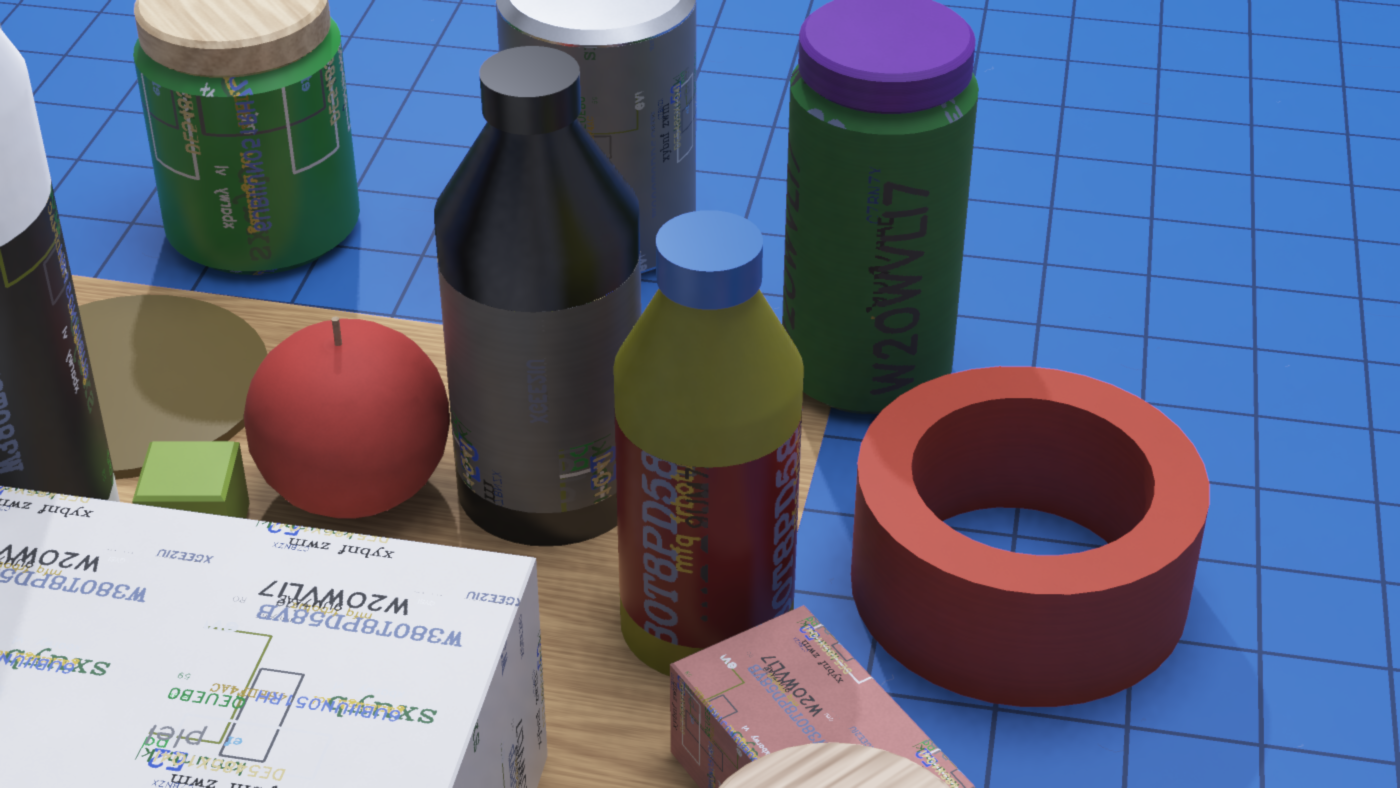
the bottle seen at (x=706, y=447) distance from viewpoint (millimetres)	627
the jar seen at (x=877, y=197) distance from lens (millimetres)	726
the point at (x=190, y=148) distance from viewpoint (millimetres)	818
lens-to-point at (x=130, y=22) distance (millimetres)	1013
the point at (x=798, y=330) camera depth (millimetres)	778
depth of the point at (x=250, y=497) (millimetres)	755
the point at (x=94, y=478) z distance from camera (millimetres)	680
